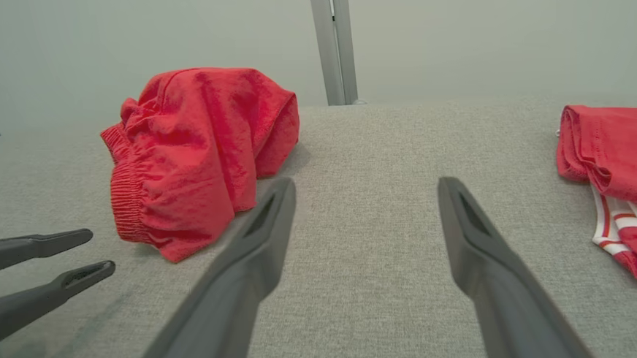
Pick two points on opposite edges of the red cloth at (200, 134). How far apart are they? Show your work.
Actual size ≈ 15.6 cm
Opposite edges: (130, 240), (245, 69)
Size in pixels = √((245 - 130)² + (240 - 69)²) = 206 px
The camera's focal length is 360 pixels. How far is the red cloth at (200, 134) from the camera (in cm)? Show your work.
Distance = focal length × actual size / size in pixels = 360 × 15.6 / 206 = 27.3 cm
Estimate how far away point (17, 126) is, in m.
0.983
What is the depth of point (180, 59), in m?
0.813
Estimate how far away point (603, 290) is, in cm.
21.2
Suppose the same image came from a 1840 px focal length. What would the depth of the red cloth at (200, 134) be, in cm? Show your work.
Distance = focal length × actual size / size in pixels = 1840 × 15.6 / 206 = 139.3 cm
